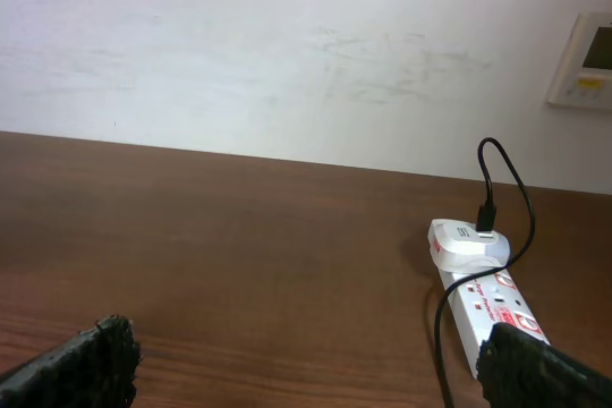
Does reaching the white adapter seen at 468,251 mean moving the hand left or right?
Right.
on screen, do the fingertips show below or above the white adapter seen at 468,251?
Below.
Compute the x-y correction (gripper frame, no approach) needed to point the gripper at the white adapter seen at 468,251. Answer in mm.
Right: 145 mm, down: 114 mm.
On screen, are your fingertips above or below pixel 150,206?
Below.
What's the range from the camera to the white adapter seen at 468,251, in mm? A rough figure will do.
346 mm.
